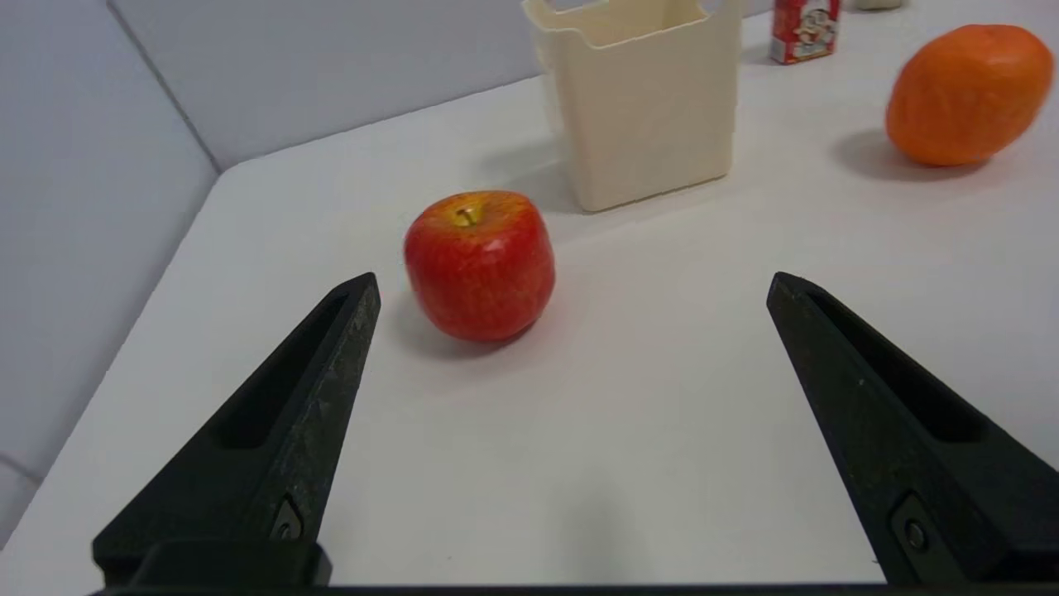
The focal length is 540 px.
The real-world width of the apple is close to 7 cm.
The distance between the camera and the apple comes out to 24 cm.
